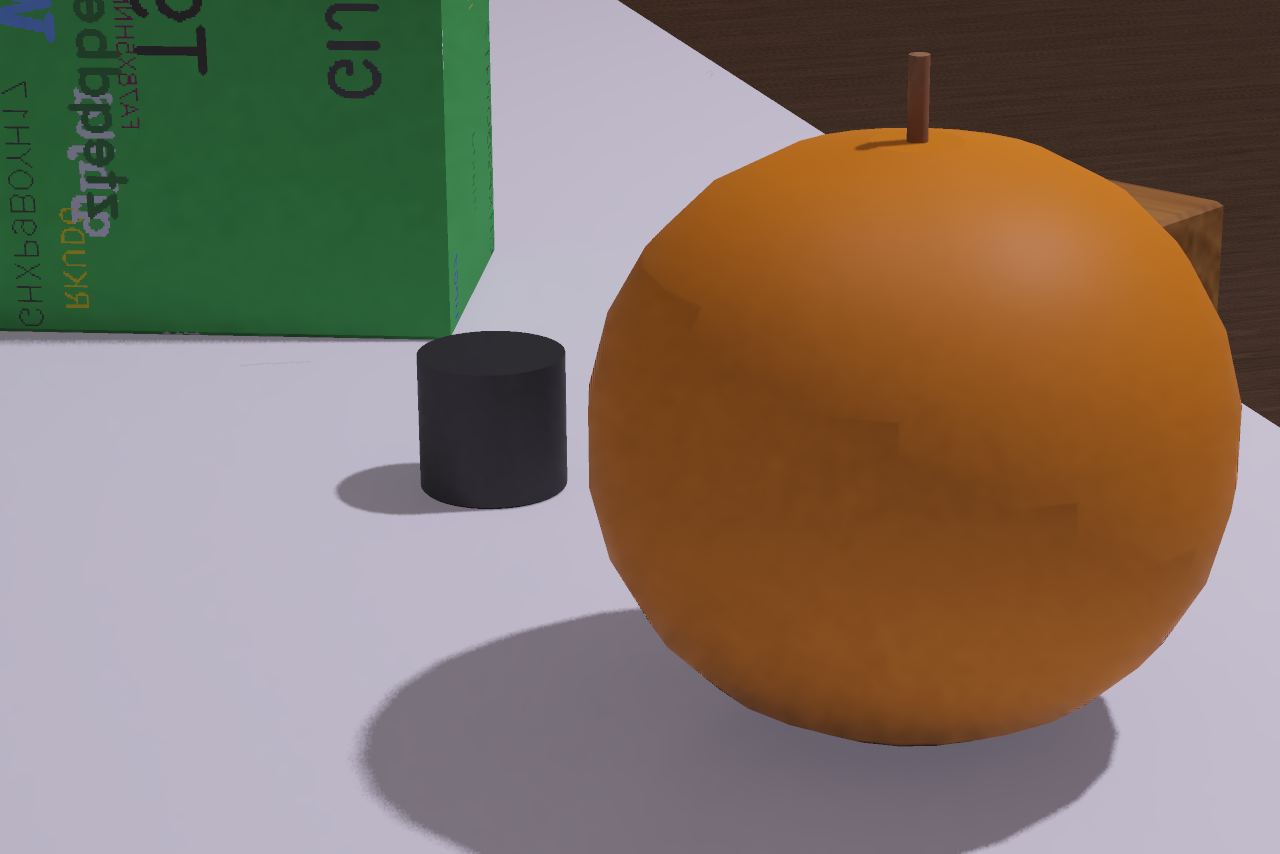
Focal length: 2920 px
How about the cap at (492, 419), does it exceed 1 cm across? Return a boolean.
true
